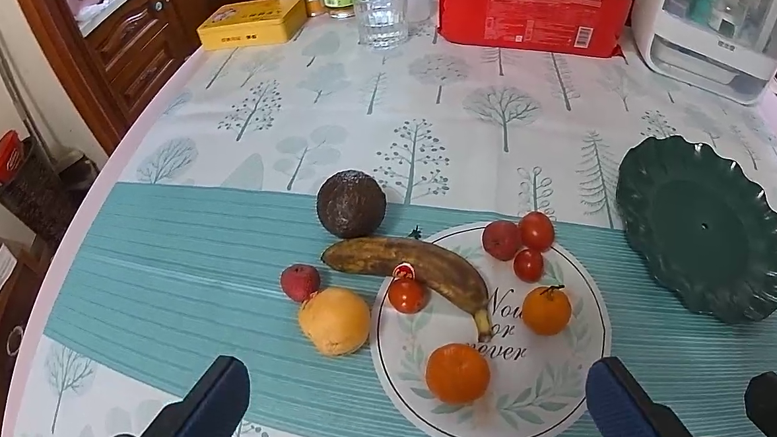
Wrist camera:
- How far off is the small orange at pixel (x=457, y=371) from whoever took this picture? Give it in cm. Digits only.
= 27.3
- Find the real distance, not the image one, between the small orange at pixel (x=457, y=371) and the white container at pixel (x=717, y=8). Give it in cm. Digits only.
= 62.8
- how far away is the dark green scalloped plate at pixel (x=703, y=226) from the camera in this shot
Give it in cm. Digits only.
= 36.4
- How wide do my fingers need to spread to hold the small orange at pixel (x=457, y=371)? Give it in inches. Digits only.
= 1.8
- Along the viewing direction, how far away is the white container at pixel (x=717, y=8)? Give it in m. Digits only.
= 0.400
